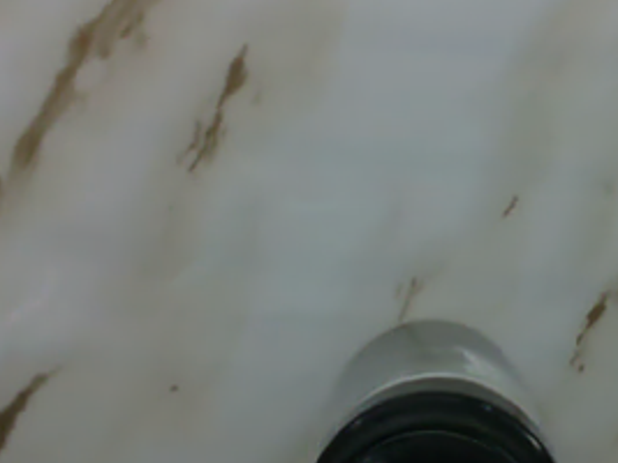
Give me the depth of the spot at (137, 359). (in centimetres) 36 cm.
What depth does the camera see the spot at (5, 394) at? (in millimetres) 367 mm.
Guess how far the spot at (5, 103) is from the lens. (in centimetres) 36 cm.
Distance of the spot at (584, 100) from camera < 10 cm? No.
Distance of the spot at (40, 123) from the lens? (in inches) 14 in.
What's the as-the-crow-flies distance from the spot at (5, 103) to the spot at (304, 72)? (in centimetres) 10 cm.
